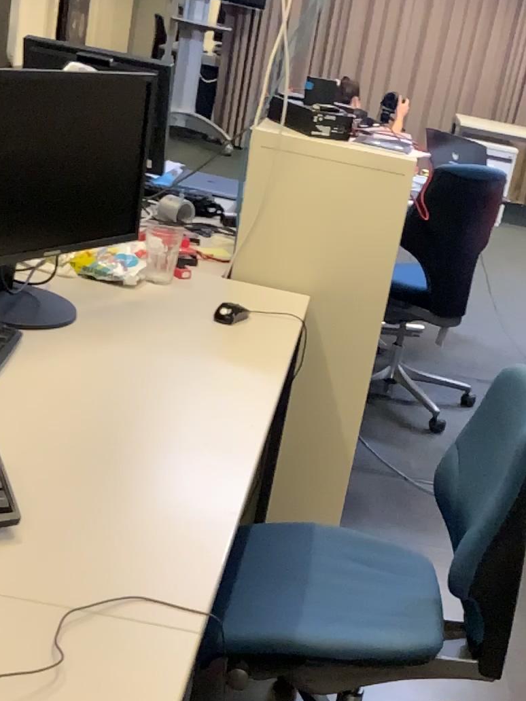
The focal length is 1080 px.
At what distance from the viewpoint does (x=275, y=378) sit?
2.18 metres

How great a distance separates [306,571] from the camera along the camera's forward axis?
6.69 feet

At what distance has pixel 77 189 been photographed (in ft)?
7.41

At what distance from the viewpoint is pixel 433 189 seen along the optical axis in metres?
3.66

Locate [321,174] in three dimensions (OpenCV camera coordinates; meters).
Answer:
(0.15, -0.44, 2.71)

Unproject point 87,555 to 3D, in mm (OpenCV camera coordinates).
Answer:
(-225, 265, 1411)

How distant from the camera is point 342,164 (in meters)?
2.71

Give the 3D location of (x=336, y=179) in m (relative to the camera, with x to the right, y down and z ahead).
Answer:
(0.19, -0.43, 2.71)

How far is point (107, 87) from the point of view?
2.24 meters

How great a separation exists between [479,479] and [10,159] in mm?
1048

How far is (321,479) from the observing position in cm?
302

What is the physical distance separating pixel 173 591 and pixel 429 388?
3.26 m

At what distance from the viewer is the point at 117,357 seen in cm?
213

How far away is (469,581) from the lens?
188cm
